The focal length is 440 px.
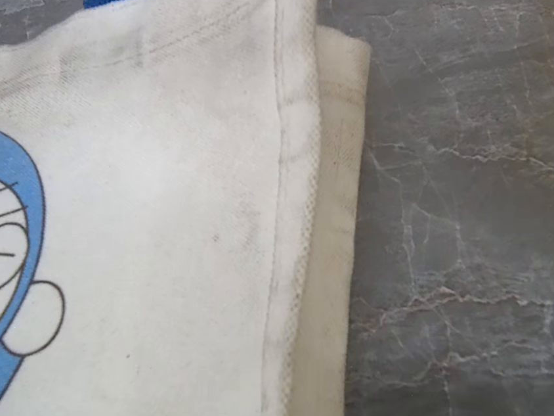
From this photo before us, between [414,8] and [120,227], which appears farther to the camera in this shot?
[414,8]

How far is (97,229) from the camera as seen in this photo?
0.142 m

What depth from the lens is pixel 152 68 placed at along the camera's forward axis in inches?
6.33

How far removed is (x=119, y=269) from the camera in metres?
0.135

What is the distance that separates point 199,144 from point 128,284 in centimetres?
4.8

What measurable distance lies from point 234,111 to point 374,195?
0.182 feet

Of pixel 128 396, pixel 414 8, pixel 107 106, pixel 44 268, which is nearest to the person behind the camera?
pixel 128 396

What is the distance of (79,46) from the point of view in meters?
0.175

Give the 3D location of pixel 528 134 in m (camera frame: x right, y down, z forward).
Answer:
(0.090, -0.024, 0.165)

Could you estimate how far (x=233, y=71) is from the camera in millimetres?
157

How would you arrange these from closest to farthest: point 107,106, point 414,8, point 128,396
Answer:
1. point 128,396
2. point 107,106
3. point 414,8

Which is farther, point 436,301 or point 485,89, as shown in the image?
point 485,89

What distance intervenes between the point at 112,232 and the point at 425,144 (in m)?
0.114

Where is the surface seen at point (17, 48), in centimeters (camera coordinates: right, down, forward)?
(-10.8, -6.0, 19.0)

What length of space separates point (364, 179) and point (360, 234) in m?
0.021

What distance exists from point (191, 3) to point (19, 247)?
0.098m

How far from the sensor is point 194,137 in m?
0.149

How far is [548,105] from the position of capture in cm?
17.0

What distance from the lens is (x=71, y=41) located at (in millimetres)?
177

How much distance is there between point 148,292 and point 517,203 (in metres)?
0.125

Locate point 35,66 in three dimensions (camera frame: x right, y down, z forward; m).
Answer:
(-0.095, -0.051, 0.180)

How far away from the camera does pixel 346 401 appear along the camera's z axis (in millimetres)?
128

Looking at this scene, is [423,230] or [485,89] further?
[485,89]
